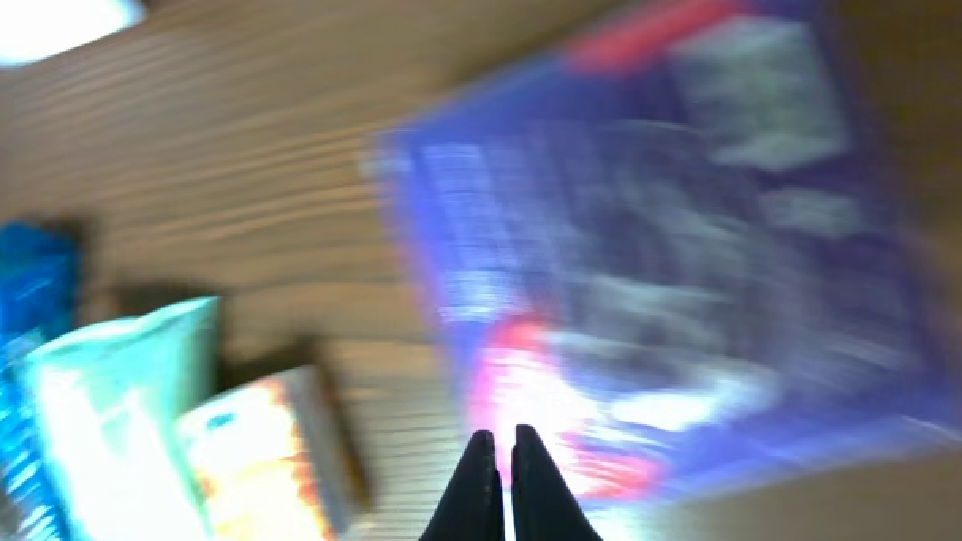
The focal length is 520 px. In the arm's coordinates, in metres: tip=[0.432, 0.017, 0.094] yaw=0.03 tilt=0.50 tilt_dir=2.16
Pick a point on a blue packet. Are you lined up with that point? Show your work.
Blue packet: at (32, 261)
Going straight down, the gripper lands at: (567, 374)
Gap right in the picture ≈ -0.250 m
Gap up in the picture ≈ 0.042 m
Picture right, in the arm's axes = (cos(yaw), sin(yaw)) = (cos(0.03), sin(0.03)) = (1.000, 0.030)
Picture up, in the arm's axes = (-sin(yaw), cos(yaw)) = (-0.030, 1.000)
Move = gap right × picture right + gap up × picture up = -0.250 × (1.000, 0.030) + 0.042 × (-0.030, 1.000) = (-0.251, 0.035) m
Target = tip + move = (0.432, 0.017) + (-0.251, 0.035) = (0.181, 0.052) m
Distance to move = √((-0.251)² + 0.035²) = 0.253 m
Lined up (within 0.02 m)? 0.253 ≥ 0.02, so no
